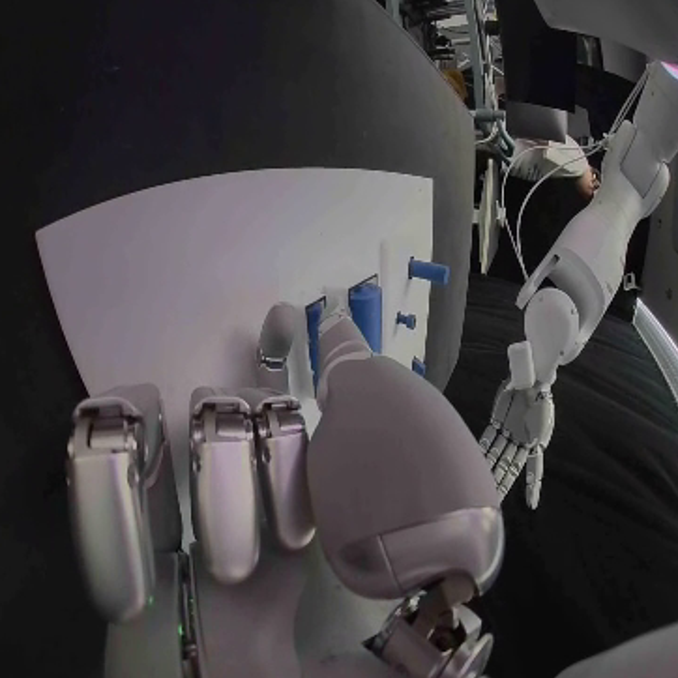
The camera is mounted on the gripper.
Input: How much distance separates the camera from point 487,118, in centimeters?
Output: About 77.6 centimeters from the camera.
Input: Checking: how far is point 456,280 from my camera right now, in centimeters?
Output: The depth is 53.6 centimeters.
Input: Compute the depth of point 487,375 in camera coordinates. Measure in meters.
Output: Close to 1.347 meters.
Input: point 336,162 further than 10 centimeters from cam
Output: Yes.
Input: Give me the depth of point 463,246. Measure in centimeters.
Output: It's 56.4 centimeters away.
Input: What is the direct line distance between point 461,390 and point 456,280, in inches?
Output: The distance is about 35.6 inches.
